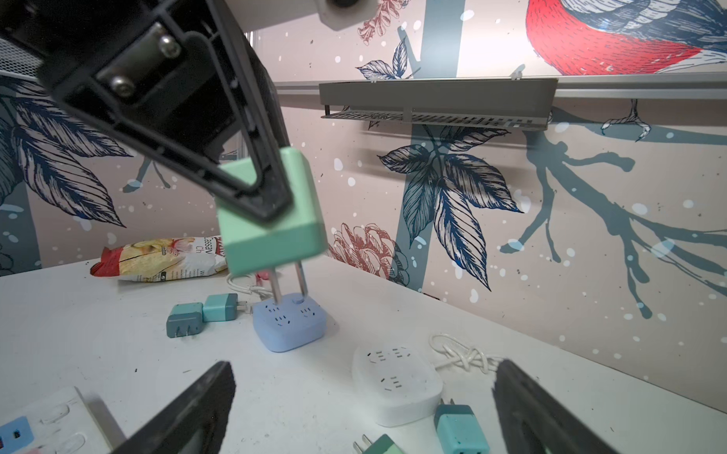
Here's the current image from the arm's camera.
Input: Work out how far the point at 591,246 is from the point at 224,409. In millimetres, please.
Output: 584
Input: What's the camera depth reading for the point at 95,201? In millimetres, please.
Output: 602
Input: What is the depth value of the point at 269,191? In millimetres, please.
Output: 105
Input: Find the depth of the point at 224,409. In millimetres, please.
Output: 90
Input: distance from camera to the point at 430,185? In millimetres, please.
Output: 600
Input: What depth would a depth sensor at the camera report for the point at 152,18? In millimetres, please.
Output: 87
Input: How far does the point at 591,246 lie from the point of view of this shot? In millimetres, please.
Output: 464
